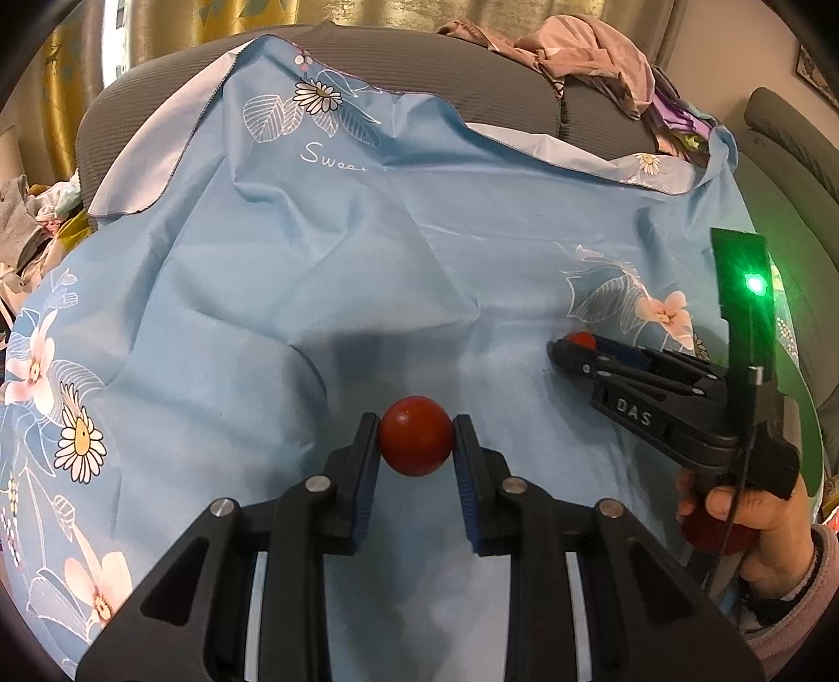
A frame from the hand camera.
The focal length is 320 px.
1. Which way, closer to the camera or farther from it, must the small red tomato seen at (415, 443) be carried to arrive at the blue flowered cloth seen at (368, 262)?
farther
2. Given a maximum jaw aperture of 1 centimeter, is the small red tomato seen at (415, 443) narrow enough to be grasped between the jaws? Write 1 for yes and 0 for no.
0
3. Toward the small red tomato seen at (415, 443) in the image: is the blue flowered cloth seen at (368, 262) moved up or down?
down
